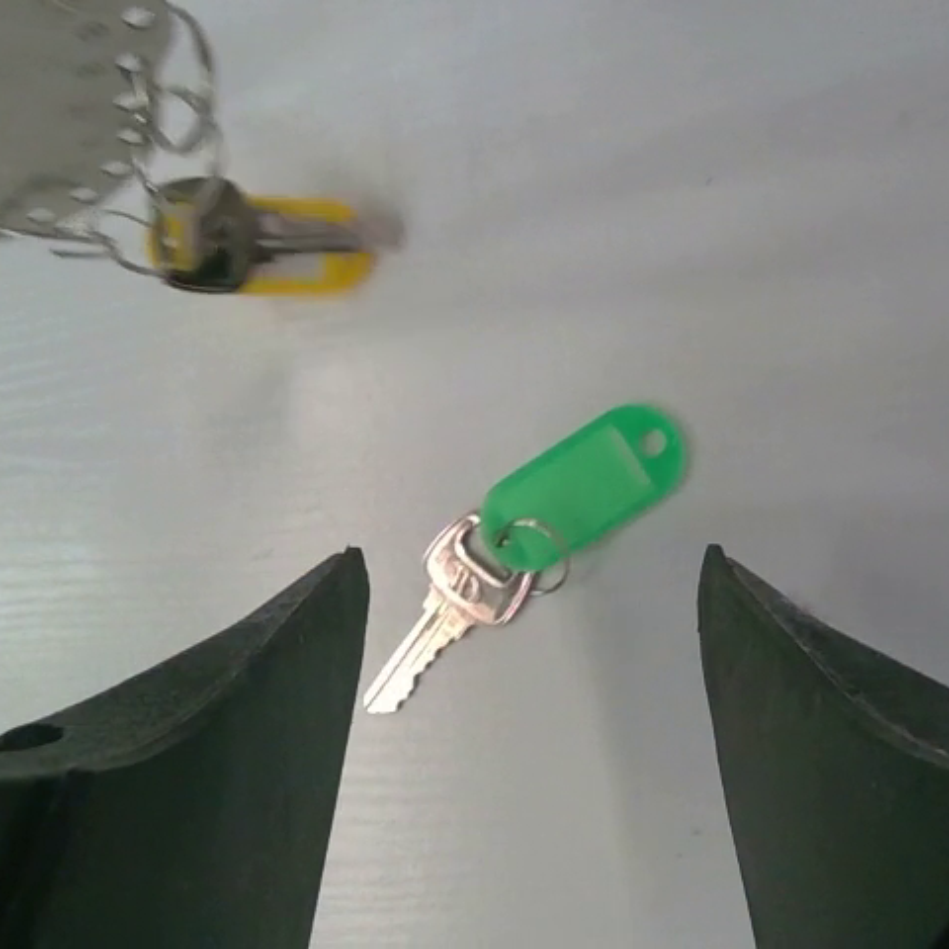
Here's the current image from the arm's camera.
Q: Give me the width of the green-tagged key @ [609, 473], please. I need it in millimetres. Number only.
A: 22
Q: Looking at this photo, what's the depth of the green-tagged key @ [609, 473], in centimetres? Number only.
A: 18.6
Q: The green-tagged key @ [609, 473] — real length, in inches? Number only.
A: 1.9
